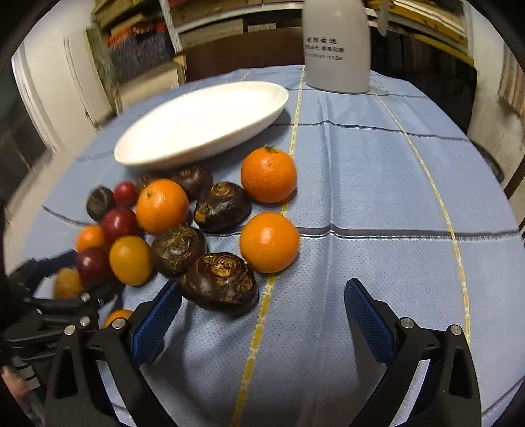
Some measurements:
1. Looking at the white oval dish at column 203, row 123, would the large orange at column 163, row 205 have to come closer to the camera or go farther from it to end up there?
farther
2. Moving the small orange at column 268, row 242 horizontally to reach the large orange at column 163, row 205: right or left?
left
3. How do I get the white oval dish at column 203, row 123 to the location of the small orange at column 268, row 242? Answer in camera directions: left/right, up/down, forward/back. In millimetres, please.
94 mm right / 160 mm down / 158 mm back
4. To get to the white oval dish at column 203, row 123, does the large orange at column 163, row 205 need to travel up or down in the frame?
up
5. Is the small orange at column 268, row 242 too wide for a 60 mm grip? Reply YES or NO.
NO
